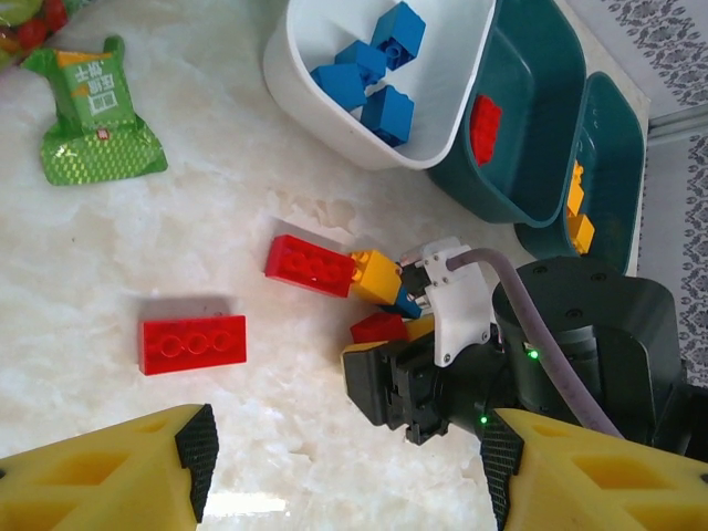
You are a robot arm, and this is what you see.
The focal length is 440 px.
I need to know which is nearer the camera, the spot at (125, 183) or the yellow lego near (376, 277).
The spot at (125, 183).
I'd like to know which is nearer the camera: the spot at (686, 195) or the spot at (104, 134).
The spot at (104, 134).
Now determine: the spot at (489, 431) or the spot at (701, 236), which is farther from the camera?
The spot at (701, 236).
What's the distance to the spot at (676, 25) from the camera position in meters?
About 0.613 m.
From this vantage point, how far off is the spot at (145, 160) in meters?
About 0.274 m.
